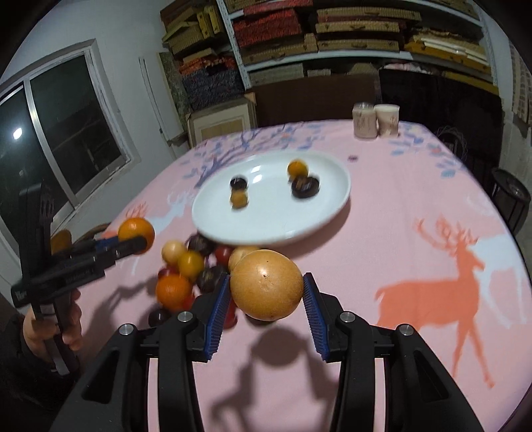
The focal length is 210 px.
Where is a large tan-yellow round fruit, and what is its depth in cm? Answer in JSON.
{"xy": [267, 285], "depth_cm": 10.4}
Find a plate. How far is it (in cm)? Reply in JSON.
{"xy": [326, 219], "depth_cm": 23.1}
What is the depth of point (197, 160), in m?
0.607
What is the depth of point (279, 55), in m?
1.001
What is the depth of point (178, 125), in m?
1.508
